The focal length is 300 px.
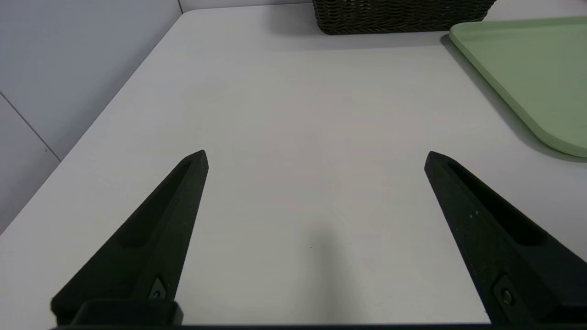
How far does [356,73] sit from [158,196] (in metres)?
0.315

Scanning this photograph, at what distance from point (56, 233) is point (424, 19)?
0.483 metres

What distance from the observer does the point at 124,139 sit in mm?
295

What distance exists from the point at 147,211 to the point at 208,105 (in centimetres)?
26.3

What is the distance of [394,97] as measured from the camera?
0.314 metres

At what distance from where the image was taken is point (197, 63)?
0.401m

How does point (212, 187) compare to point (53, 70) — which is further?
point (53, 70)

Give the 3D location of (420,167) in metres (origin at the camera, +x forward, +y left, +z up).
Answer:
(0.242, -0.104, -0.001)

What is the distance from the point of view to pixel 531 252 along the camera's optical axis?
0.071m

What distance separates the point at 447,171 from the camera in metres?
0.104

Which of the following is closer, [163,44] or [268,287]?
[268,287]

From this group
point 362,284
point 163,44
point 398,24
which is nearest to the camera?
point 362,284

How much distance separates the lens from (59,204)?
239mm

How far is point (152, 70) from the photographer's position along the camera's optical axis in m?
0.397

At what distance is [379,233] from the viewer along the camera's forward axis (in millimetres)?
202

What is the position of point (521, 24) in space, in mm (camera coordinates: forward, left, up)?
(398, -311, 194)

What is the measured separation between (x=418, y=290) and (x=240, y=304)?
106 mm
